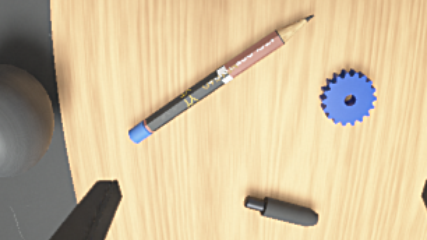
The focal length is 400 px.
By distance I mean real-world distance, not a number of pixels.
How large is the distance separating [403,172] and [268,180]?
4.01 inches

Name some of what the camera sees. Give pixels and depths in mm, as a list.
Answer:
- gear (345, 88): 235 mm
- plug (282, 211): 268 mm
- pencil (215, 80): 233 mm
- ball (2, 120): 192 mm

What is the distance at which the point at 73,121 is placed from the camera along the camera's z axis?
257mm

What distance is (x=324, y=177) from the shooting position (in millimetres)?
272

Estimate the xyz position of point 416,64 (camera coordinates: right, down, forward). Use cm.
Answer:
(13.3, -3.5, 23.7)

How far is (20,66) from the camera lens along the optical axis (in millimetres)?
242

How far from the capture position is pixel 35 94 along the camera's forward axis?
0.695 feet

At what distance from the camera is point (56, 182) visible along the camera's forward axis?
277 millimetres

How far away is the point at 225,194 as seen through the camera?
278 mm

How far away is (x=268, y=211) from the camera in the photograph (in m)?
0.267

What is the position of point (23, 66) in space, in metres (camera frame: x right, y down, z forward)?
(-0.126, -0.032, 0.242)

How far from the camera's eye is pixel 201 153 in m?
0.265
